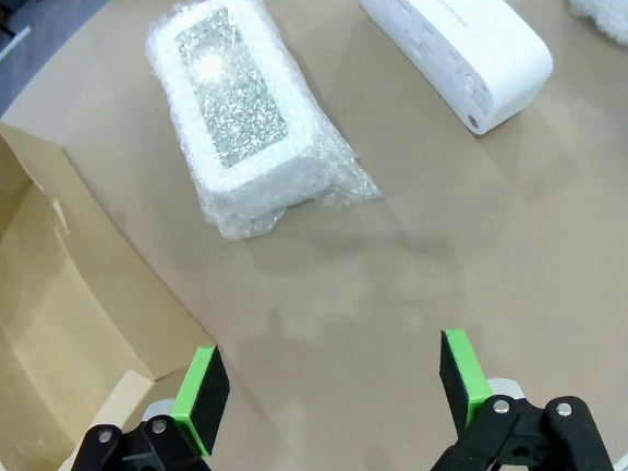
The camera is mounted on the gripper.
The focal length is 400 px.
Looking at this photo, what's the depth of point (612,319) in centimetres? Leave out the unit.
21.0
In terms of distance from the camera, does point (370,292) exceed point (8,236)?
no
how far away is point (379,459) from the camera in this shot
(in centimetres) Leave out the unit.
23.1
